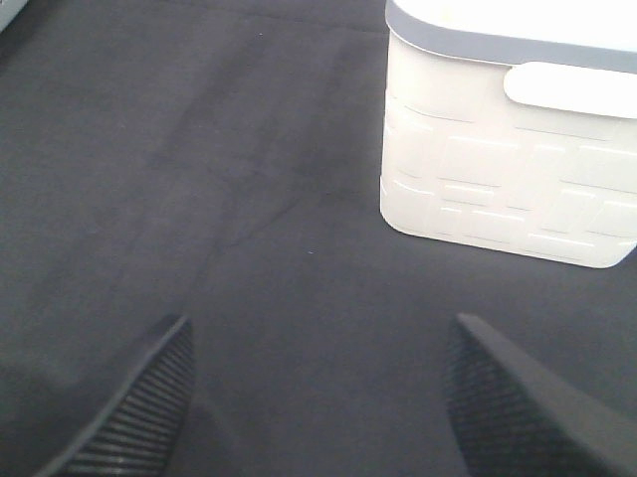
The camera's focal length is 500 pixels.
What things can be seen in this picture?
A cream container with a grey rim, a dark cloth-like surface, two blurry gripper fingers, and part of a pale object in the top left corner.
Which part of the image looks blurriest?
The gripper fingers at the bottom.
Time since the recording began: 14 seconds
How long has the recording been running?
It has been running for 14 seconds.
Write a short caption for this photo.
A gripper faces a dark surface with a pale slotted basket at the upper right.
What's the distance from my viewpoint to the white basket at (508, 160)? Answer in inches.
About 14.1 in.
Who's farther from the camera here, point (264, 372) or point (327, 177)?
point (327, 177)
